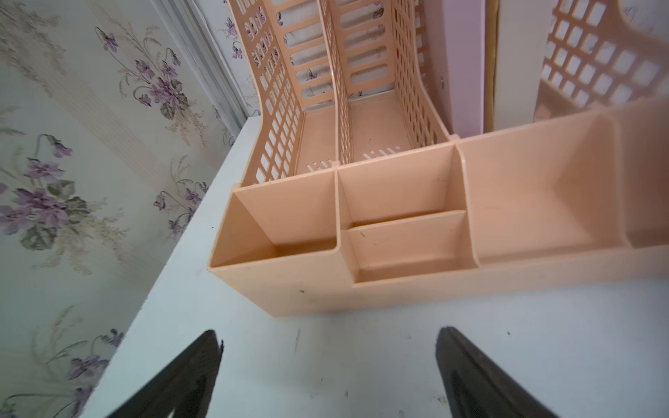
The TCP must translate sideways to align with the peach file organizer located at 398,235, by 49 mm right.
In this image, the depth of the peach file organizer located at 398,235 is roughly 169 mm.
